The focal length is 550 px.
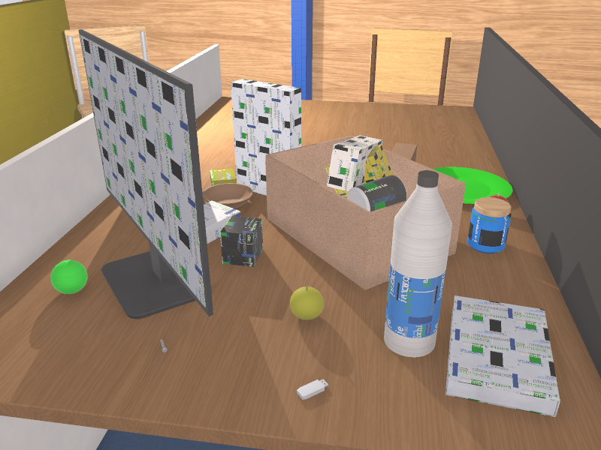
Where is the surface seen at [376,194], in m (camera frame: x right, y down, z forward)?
(0.156, -0.062, 1.120)

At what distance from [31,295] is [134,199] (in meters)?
0.278

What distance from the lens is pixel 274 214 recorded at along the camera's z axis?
133.2cm

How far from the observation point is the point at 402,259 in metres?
0.843

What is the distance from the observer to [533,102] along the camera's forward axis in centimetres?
138.3

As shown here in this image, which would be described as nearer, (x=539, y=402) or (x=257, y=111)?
(x=539, y=402)

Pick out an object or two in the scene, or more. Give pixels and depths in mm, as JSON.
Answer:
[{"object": "book", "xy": [502, 356], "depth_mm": 868}, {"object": "plug", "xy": [312, 388], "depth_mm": 838}, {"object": "box", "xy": [350, 162], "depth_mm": 1150}, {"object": "bowl", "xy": [228, 194], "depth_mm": 1481}]

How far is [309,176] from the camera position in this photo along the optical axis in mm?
1388

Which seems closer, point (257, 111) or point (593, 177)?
point (593, 177)

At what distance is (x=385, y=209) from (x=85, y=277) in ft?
1.949

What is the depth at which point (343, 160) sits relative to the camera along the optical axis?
115.5 cm

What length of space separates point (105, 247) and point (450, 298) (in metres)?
0.760

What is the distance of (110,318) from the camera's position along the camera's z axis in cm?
100.9

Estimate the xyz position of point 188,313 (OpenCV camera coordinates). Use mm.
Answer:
(-208, 165, 1023)

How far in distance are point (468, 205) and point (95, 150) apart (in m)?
0.981

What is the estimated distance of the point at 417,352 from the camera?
2.982ft

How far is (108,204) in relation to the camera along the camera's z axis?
1.448 metres

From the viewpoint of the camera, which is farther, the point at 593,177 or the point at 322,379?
the point at 593,177
